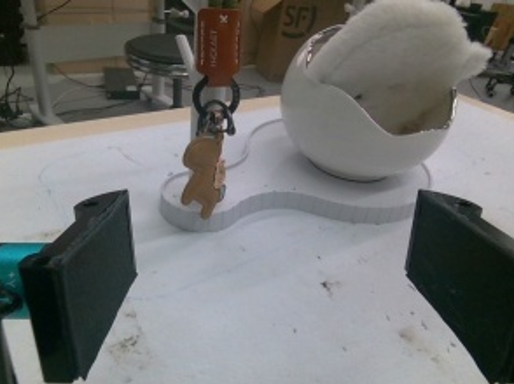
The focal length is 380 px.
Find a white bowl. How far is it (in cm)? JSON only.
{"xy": [334, 131], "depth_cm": 27.2}
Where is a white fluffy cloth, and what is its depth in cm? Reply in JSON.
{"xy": [401, 54], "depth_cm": 24.4}
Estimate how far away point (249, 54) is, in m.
2.68
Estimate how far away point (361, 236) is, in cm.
27.7
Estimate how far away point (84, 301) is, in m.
0.08
